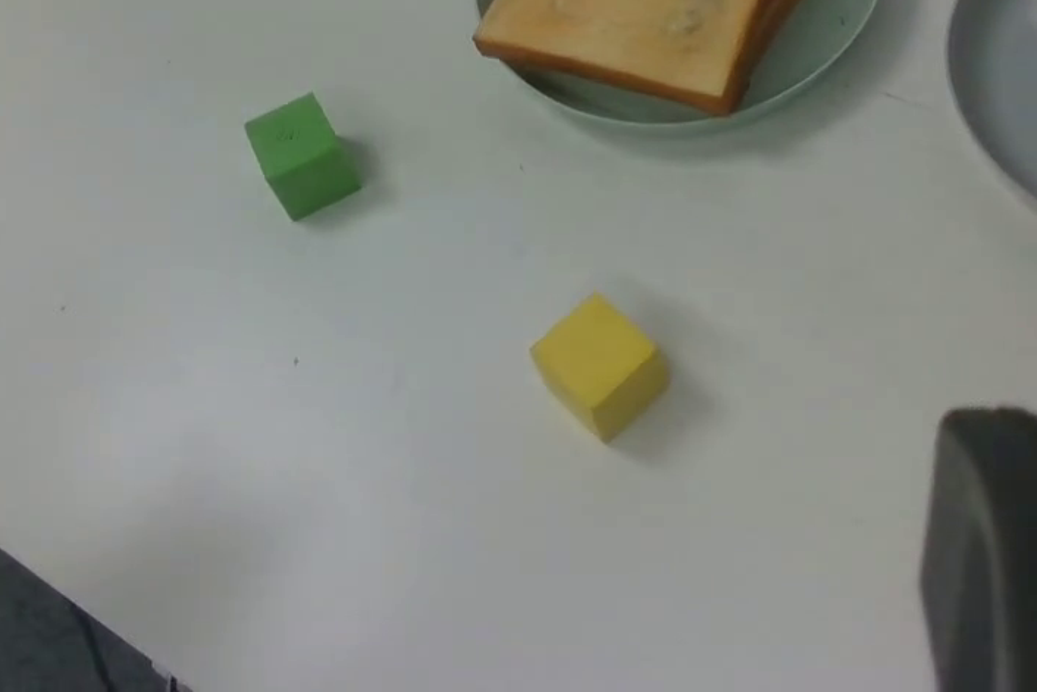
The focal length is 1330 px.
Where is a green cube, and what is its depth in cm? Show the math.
Pixel: (303, 157)
Edges: (278, 109), (326, 206)
Size in the image = sqrt((326 - 278)^2 + (206 - 109)^2) = 108 px
True size ≈ 4.8 cm
Distance from the camera = focal length * true size / size in the image = 1330 * 4.8 / 108 = 59.1 cm
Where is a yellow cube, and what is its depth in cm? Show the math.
Pixel: (597, 356)
Edges: (558, 321), (643, 410)
Size in the image = sqrt((643 - 558)^2 + (410 - 321)^2) = 123 px
True size ≈ 4.7 cm
Distance from the camera = focal length * true size / size in the image = 1330 * 4.7 / 123 = 50.8 cm
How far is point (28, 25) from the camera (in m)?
0.702
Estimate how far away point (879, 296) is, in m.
0.520
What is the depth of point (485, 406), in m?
0.531
